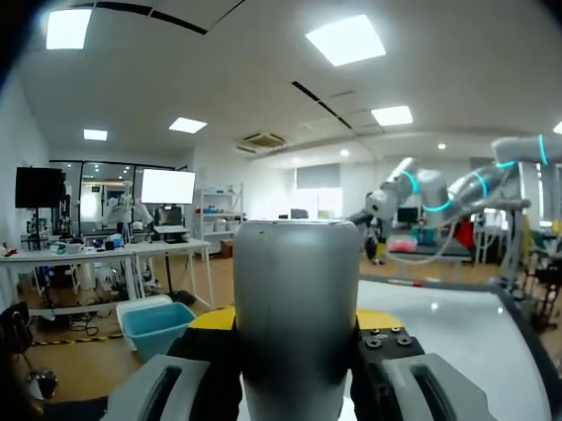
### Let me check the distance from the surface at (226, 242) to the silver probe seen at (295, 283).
About 470.6 centimetres.

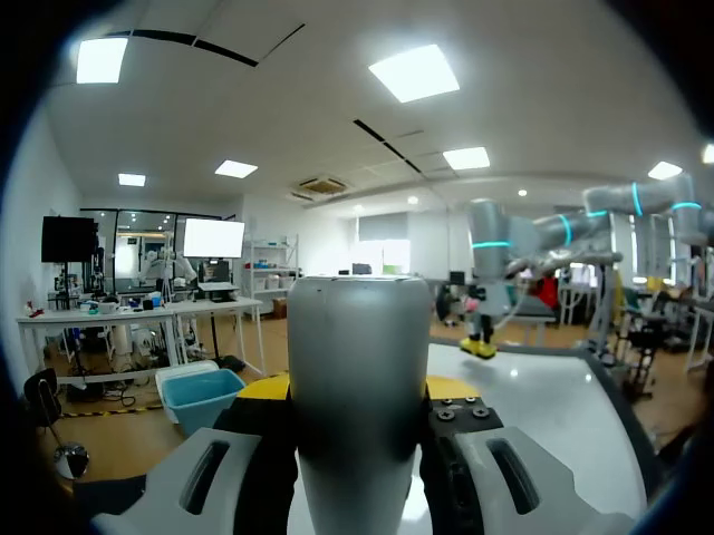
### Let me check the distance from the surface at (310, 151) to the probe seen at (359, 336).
About 338.3 centimetres.

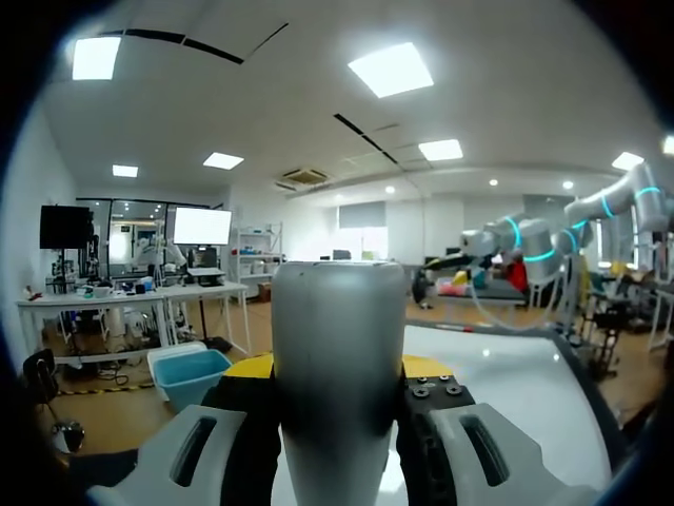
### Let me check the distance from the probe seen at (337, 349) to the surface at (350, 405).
About 2.4 centimetres.

